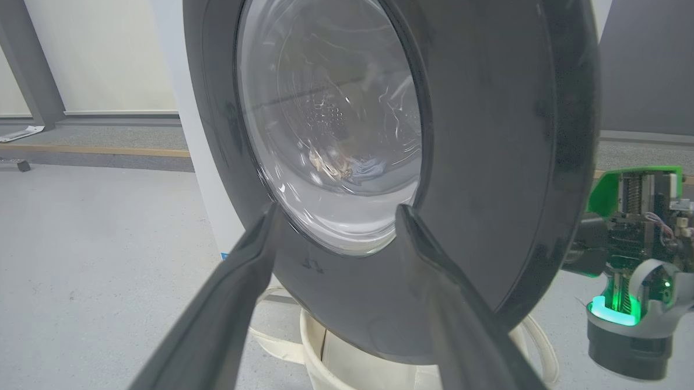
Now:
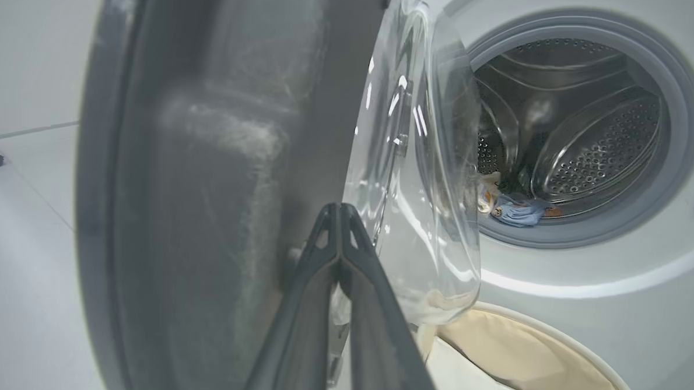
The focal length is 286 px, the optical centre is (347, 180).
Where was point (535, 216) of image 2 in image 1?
[380, 165]
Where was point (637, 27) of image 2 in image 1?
out of view
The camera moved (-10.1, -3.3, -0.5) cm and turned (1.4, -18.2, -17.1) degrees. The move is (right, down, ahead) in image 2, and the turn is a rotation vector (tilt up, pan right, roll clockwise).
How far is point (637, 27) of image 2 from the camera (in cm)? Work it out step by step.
Match in image 1: out of view, so can't triangulate
Estimated depth: about 30.5 cm
